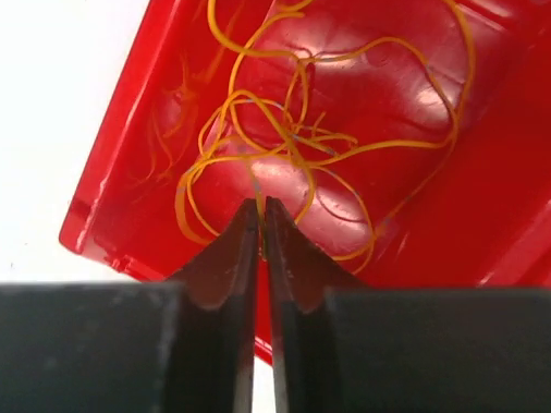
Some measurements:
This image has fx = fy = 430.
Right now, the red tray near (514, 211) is 8 cm from the gripper tips.
